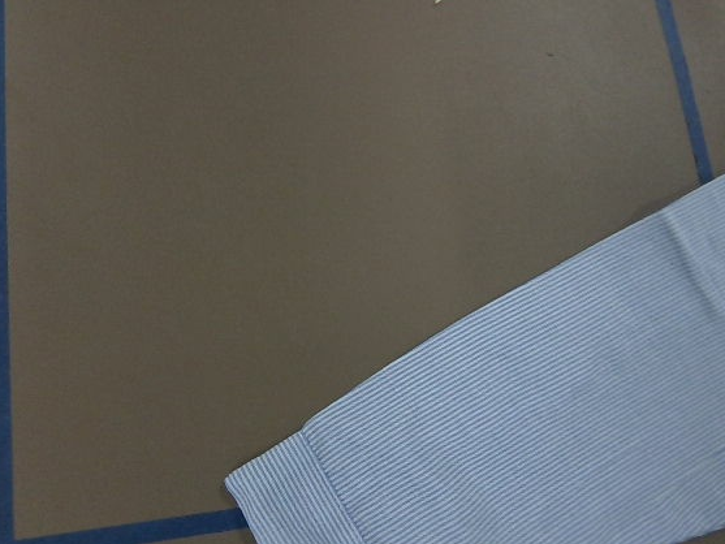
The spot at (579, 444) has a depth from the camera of 12.7 in.
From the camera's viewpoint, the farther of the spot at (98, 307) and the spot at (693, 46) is the spot at (693, 46).
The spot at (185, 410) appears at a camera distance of 12.0 in.
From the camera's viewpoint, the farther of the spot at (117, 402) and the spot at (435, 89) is the spot at (435, 89).
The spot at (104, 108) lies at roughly 13.0 in from the camera.
